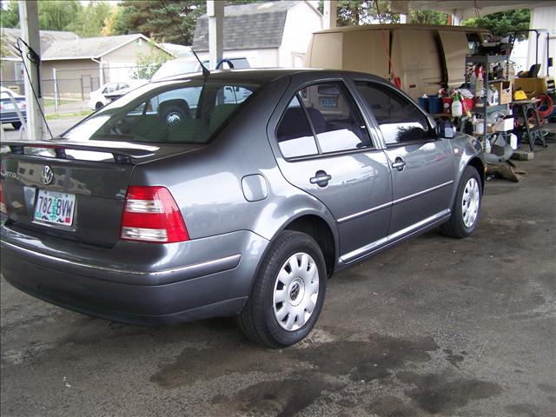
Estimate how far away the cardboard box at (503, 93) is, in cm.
838.3
